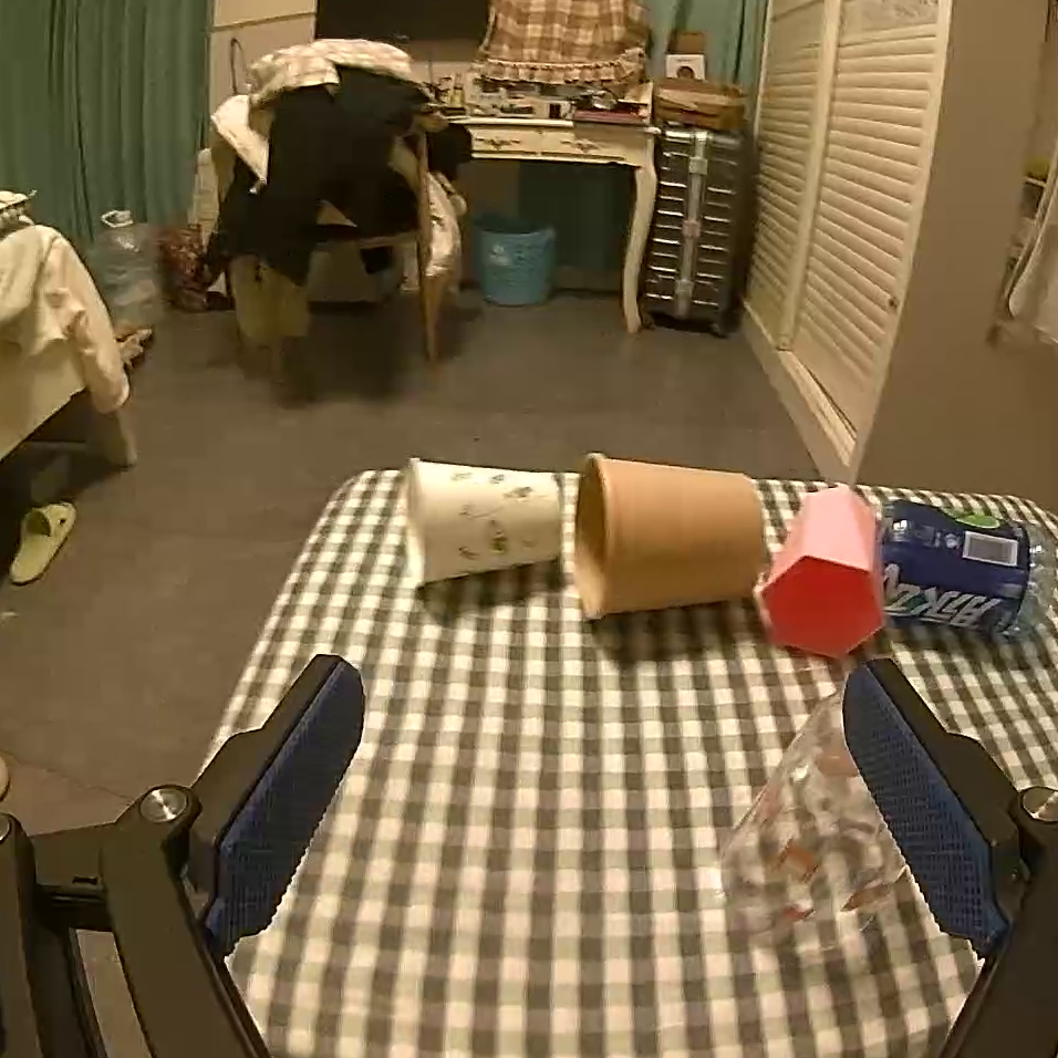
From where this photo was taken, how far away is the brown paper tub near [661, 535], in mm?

about 343 mm

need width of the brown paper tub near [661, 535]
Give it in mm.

about 74 mm

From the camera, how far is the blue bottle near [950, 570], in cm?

about 35.2 cm

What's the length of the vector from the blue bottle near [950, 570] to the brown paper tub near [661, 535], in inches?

about 6.7 in

